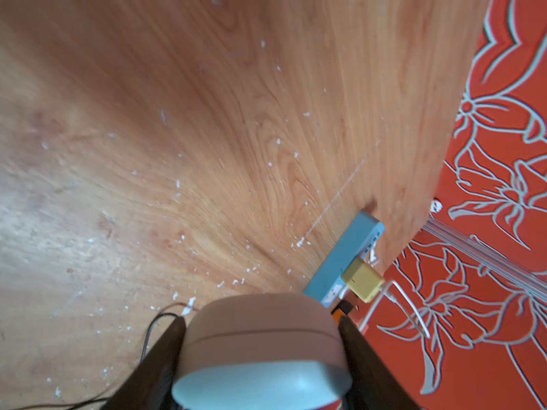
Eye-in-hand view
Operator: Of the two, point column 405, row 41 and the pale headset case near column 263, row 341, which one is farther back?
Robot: point column 405, row 41
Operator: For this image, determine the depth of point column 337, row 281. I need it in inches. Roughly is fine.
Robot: 14
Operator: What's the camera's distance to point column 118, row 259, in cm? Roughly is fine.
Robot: 14
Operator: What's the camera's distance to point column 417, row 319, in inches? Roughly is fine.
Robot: 29
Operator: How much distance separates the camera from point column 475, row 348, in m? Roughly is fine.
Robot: 0.66
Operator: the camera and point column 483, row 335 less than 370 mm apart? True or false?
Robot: False.
